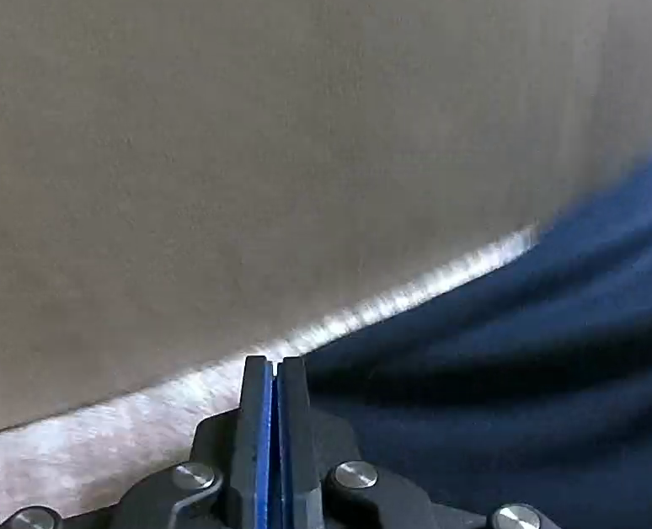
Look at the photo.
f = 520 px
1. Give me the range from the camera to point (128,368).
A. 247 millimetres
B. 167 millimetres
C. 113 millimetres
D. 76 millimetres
B
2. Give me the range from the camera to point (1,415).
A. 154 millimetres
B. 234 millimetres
A
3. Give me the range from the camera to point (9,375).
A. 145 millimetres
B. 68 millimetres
A
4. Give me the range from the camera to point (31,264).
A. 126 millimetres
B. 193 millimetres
A
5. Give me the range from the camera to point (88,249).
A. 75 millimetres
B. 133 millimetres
B
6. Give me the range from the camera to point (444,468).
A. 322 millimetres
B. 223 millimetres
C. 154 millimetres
C
